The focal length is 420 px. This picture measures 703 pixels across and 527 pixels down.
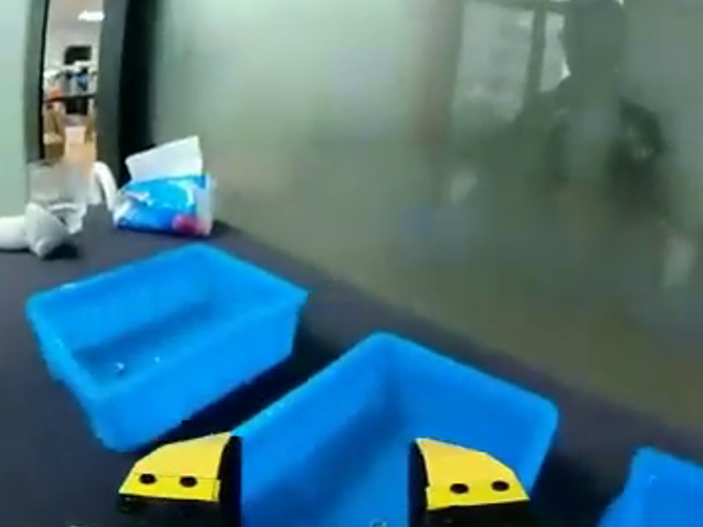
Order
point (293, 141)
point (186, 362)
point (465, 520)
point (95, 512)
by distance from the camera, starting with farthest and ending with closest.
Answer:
point (293, 141) > point (186, 362) > point (95, 512) > point (465, 520)

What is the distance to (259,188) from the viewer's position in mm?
506

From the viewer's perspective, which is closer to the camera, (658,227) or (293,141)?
(658,227)

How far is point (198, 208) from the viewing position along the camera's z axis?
1.500ft

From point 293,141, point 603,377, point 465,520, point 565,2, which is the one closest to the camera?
point 465,520

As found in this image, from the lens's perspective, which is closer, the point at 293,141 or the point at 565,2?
the point at 565,2

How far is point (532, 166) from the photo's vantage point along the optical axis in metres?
0.30

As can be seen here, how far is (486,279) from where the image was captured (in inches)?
13.90

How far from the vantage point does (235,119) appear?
1.645 feet

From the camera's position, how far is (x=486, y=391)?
21.6cm

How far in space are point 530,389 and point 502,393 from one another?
0.10m

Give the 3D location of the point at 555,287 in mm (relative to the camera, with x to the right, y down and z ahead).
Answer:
(168, 21, 315)

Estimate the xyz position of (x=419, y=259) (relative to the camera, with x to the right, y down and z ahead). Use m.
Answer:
(0.064, -0.003, 0.392)

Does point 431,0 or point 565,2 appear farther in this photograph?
point 431,0

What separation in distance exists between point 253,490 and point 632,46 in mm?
369

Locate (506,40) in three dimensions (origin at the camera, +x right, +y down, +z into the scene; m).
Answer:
(0.125, -0.174, 0.281)

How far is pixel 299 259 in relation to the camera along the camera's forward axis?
471 mm

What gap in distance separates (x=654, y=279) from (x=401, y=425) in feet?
0.72

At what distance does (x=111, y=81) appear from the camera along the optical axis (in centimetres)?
60.0

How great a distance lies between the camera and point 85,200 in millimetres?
466

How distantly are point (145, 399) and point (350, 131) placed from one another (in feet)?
1.02

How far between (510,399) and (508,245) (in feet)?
0.52

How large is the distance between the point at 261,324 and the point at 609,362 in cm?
27.8
